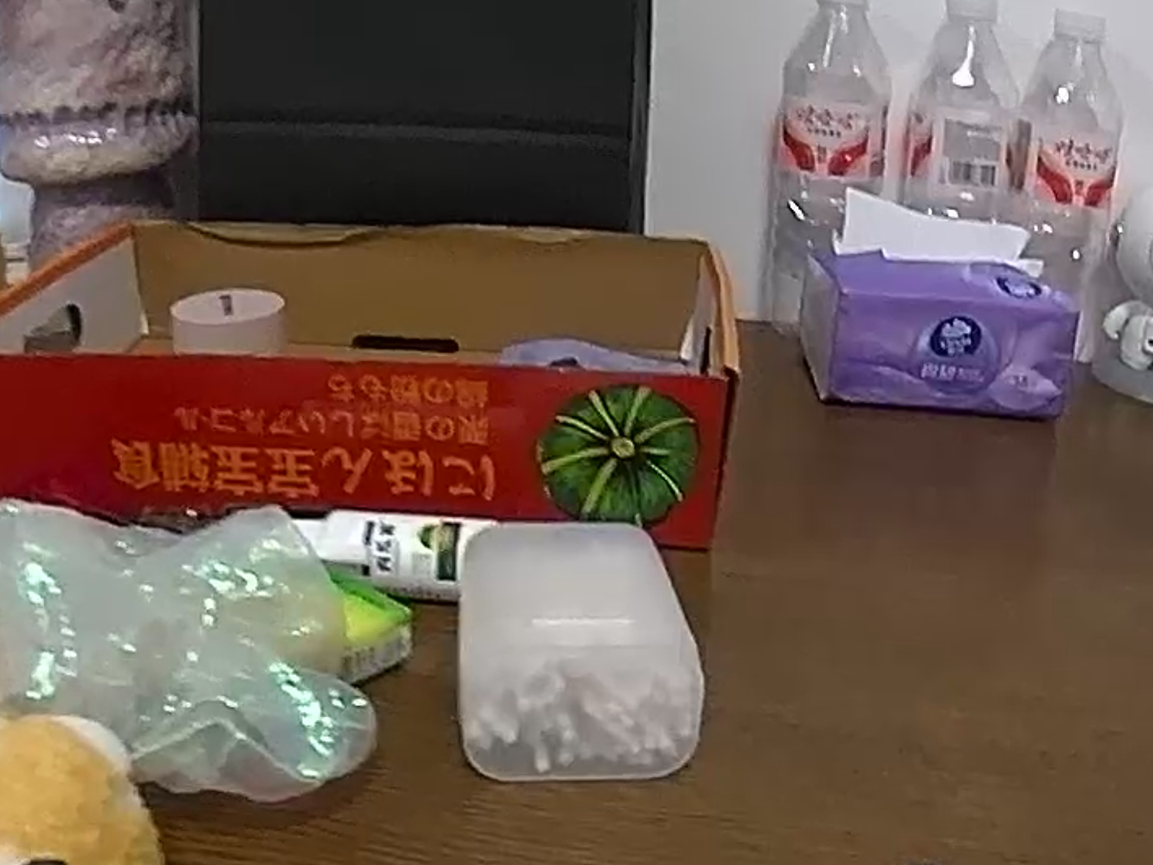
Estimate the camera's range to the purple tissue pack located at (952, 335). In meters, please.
0.581 m

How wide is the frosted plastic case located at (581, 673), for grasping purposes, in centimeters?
6.4 cm

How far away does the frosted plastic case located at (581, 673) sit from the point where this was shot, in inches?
12.6 in

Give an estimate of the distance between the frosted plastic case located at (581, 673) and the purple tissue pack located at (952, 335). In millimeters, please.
370 mm

